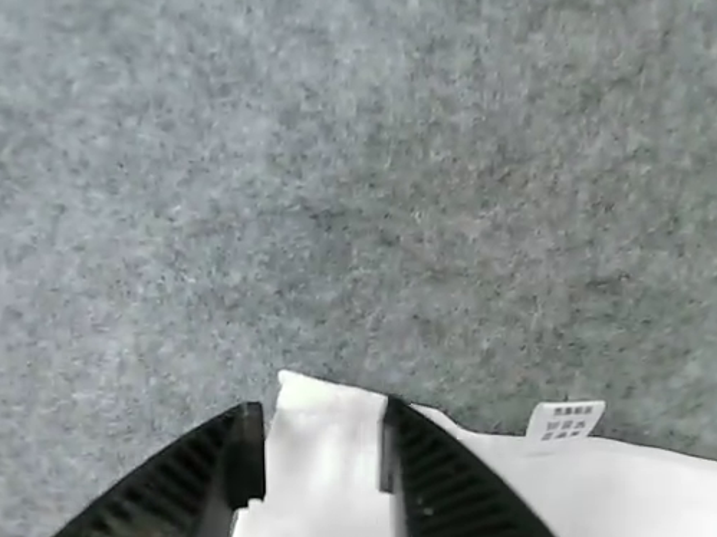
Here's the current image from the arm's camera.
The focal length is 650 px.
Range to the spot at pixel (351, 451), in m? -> ~0.145m.
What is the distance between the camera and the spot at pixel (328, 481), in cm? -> ~14.5cm.
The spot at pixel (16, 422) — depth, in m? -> ~0.140m.
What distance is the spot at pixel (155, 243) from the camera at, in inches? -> ~5.4in.
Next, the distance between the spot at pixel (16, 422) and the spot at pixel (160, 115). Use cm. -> ~7.5cm.
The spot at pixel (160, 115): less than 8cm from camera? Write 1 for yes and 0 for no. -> 0
